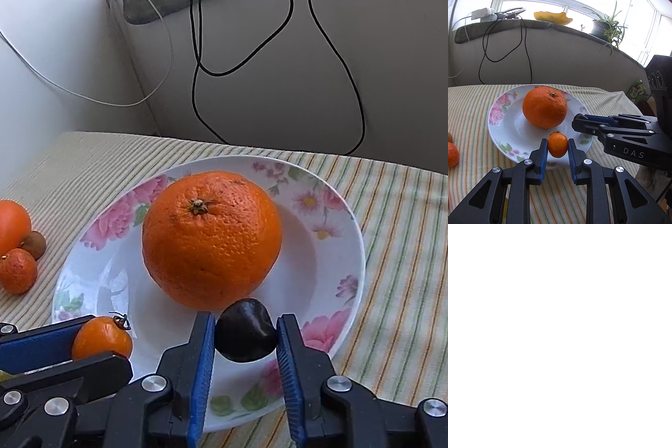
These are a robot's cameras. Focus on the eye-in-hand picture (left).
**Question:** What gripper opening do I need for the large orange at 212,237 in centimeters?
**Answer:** It's about 7.0 cm across.

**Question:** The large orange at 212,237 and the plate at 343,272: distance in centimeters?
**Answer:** The distance is about 6.3 cm.

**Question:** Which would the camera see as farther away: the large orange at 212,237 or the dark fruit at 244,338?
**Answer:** The large orange, I'd say.

